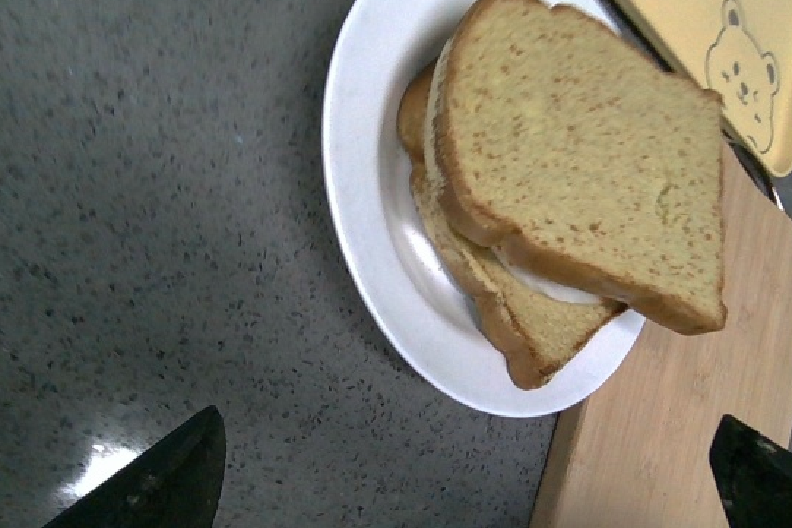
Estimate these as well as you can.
Q1. What left/right and up/down correction puts the plate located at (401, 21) dead ahead of the jaws in inches?
A1. 0.5 inches left; 2.3 inches up

Q2. Can you tell how far the plate is from the camera in inches?
A2. 8.5 inches

